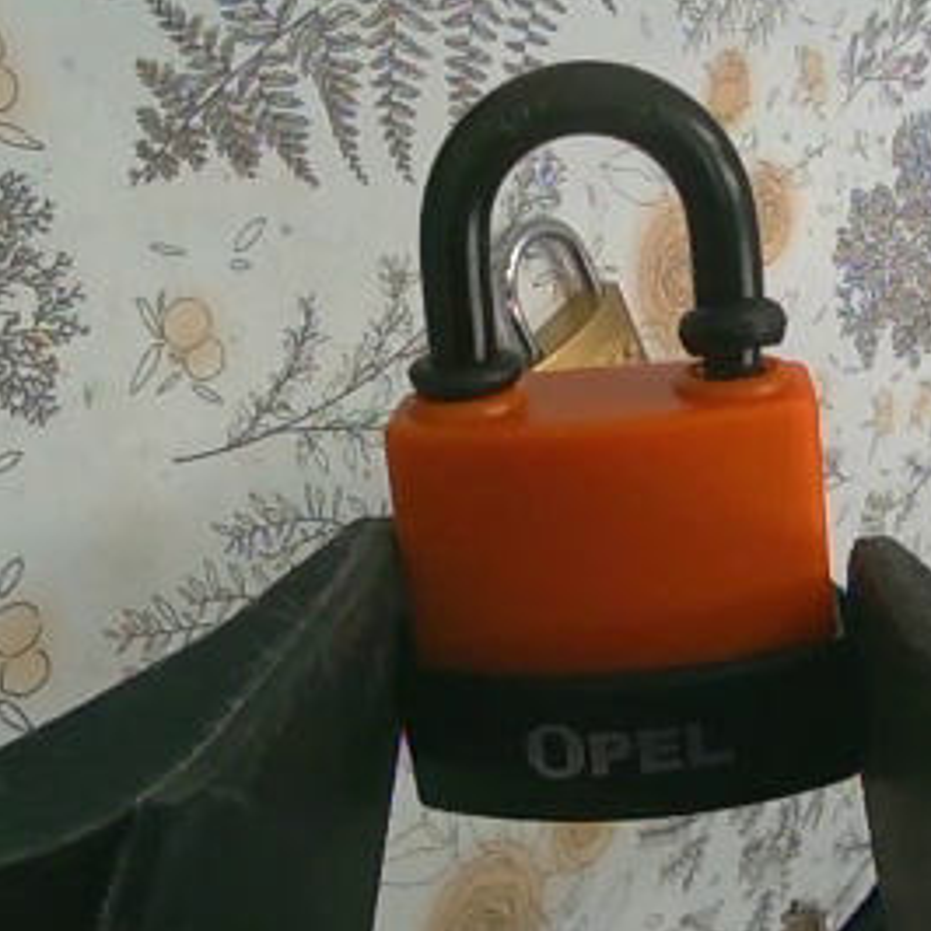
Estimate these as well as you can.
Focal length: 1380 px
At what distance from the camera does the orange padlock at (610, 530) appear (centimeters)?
12.8
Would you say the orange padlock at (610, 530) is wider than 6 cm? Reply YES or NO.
NO
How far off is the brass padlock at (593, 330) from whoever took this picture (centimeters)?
32.4
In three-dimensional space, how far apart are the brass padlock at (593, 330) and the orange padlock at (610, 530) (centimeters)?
19.8
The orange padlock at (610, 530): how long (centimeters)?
7.1
